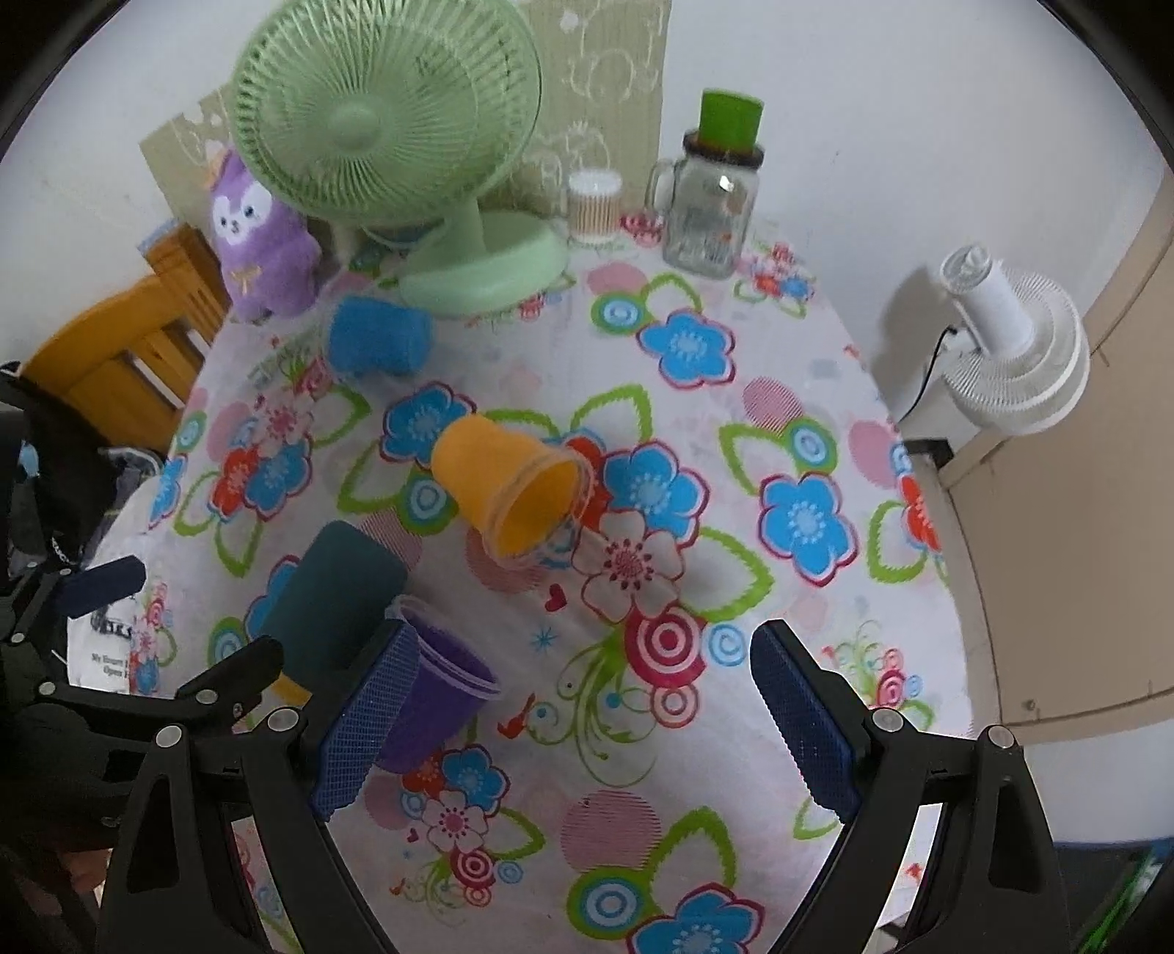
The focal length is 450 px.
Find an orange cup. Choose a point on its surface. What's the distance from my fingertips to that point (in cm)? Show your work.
Where the fingertips would meet: at (587, 626), depth ≈ 12.9 cm
Orange cup: at (515, 485), depth ≈ 22.5 cm
Ahead = object depth - fingertip depth = 22.5 - 12.9 = 9.6 cm
Right of the fingertips ≈ -3.5 cm
Down from the fingertips ≈ -4.5 cm
Total distance = √(ahead² + right² + down²) = √(9.6² + (-3.5)² + (-4.5)²) = 11.2 cm
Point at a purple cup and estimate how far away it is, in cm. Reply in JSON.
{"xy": [454, 684], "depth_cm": 19.6}
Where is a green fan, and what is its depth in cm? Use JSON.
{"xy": [422, 137], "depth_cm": 19.1}
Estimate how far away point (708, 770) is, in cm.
22.7
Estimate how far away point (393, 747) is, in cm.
19.2
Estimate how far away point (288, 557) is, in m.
0.286
